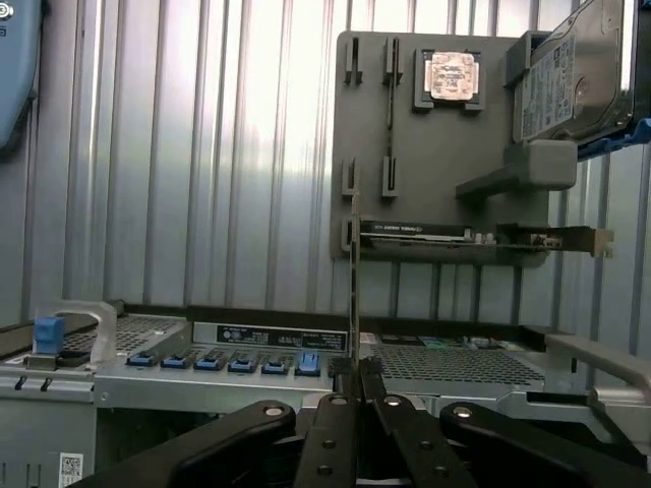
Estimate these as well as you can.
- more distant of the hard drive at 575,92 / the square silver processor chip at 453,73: The square silver processor chip
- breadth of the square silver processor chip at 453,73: 4 centimetres
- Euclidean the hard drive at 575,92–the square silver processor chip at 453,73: 11 centimetres
